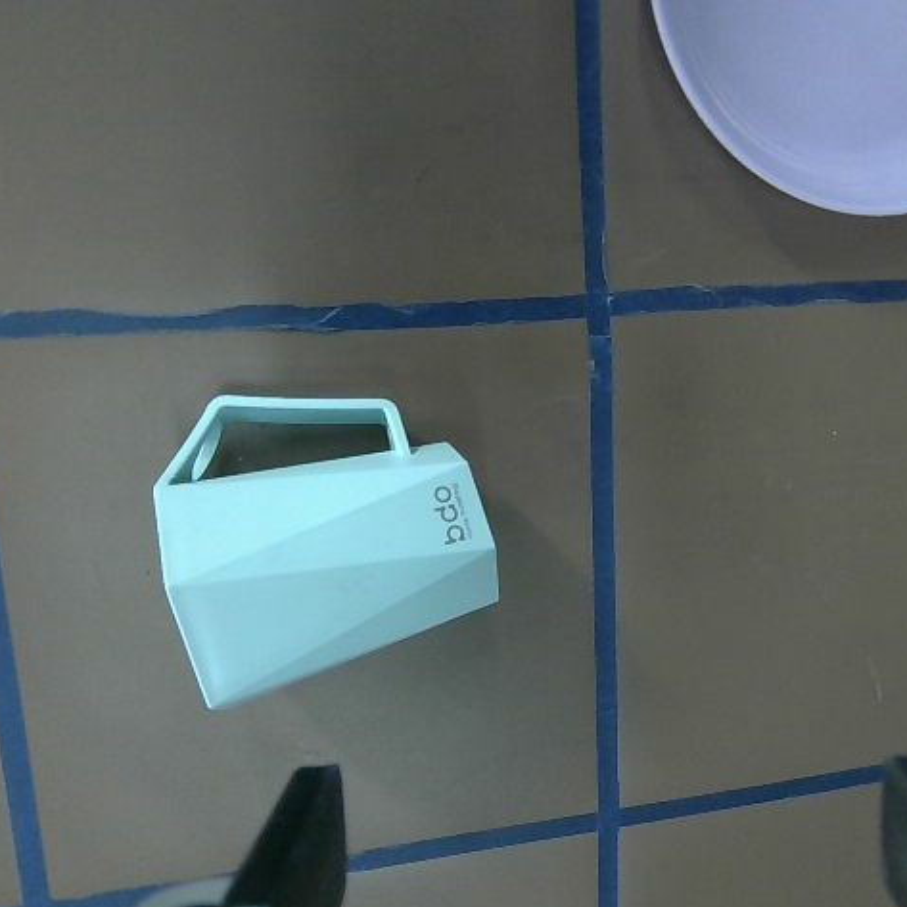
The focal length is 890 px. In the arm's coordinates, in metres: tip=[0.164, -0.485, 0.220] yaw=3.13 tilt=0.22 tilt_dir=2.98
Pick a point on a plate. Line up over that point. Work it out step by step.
Plate: pixel (871, 106)
Where the gripper would land: (478, 564)
Offset right in the image ~ 0.183 m
Offset up in the image ~ 0.174 m
Image right, in the arm's axes = (cos(yaw), sin(yaw)) = (cos(3.13), sin(3.13)) = (-1.000, 0.012)
Image up, in the arm's axes = (-sin(yaw), cos(yaw)) = (-0.012, -1.000)
Move = offset right * image right + offset up * image up = 0.183 * (-1.000, 0.012) + 0.174 * (-0.012, -1.000) = (-0.185, -0.172) m
New position = tip + move = (0.164, -0.485) + (-0.185, -0.172) = (-0.021, -0.657) m
Length of the move = sqrt((-0.185)**2 + (-0.172)**2) = 0.253 m
Lined up before the move (within 0.02 m)? 0.253 >= 0.02, so no
